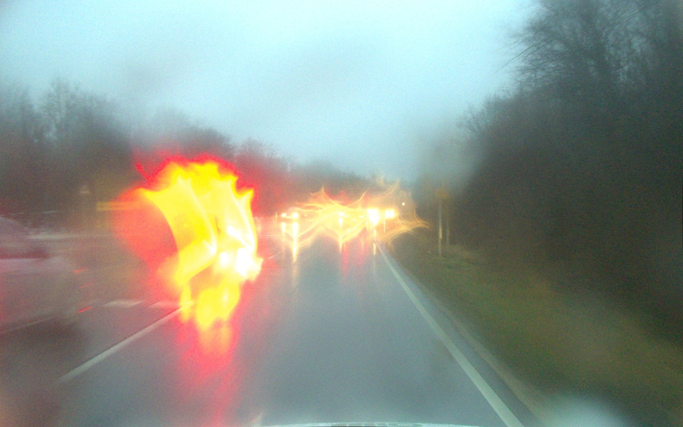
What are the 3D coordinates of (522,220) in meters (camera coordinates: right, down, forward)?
(6.45, 0.36, 21.12)

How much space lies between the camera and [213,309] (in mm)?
17335

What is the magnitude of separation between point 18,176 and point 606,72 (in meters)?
40.5

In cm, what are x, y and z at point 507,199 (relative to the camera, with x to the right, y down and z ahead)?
(572, -36, 2054)

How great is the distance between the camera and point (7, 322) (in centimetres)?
571

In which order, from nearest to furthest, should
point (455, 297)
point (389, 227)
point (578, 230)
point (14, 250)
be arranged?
point (14, 250)
point (455, 297)
point (578, 230)
point (389, 227)

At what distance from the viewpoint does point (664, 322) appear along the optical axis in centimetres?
1075

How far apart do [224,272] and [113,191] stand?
17.8m

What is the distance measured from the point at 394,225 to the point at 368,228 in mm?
2469

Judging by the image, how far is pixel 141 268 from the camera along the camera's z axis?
106 feet

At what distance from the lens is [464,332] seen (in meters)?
7.59

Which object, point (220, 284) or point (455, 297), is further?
point (220, 284)

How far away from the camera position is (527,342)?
6890 mm

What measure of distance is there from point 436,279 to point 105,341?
8532 mm

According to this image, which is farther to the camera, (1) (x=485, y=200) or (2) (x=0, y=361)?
(1) (x=485, y=200)

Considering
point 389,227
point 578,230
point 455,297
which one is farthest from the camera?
point 389,227

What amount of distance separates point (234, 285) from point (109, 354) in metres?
11.6

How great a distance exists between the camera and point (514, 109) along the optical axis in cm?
2575

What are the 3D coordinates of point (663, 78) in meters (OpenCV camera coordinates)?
(7.45, -2.95, 13.53)

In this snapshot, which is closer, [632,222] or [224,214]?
[632,222]

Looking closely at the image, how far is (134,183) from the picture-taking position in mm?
32559

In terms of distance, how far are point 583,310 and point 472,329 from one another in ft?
11.1

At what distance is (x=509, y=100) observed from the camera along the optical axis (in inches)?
1021
